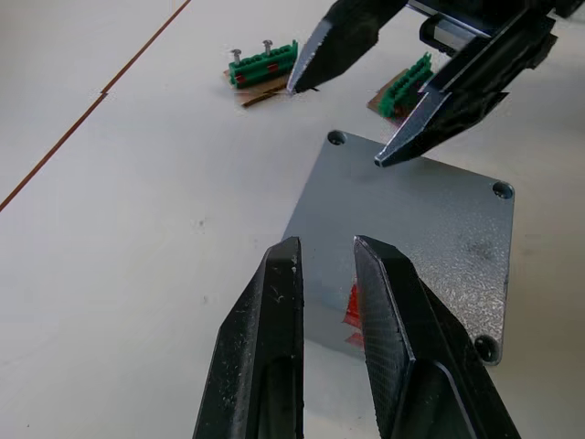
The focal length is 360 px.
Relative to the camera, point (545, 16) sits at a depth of 125 millimeters.
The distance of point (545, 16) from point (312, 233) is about 112 millimeters.
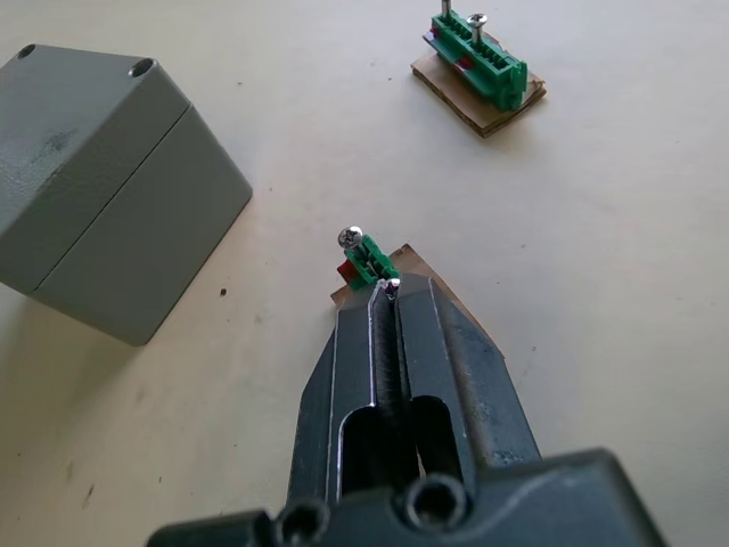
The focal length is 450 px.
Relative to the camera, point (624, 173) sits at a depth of 133 millimeters.
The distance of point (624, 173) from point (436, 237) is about 60 millimeters.
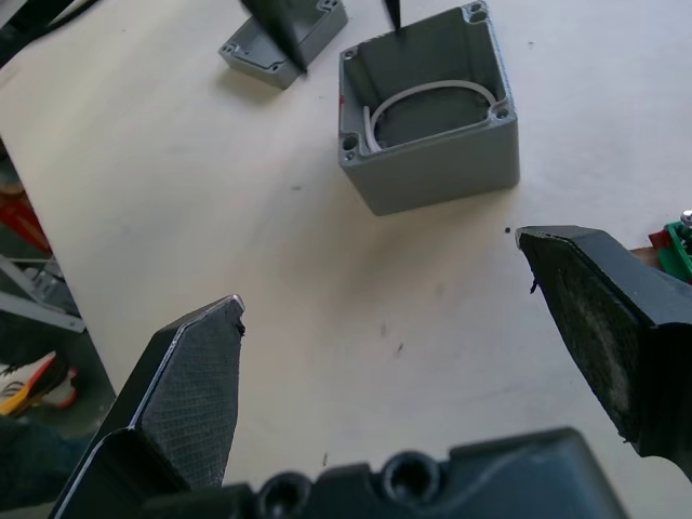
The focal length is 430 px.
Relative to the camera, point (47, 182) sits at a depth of 372 millimeters.
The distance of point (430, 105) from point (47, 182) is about 344 millimeters.
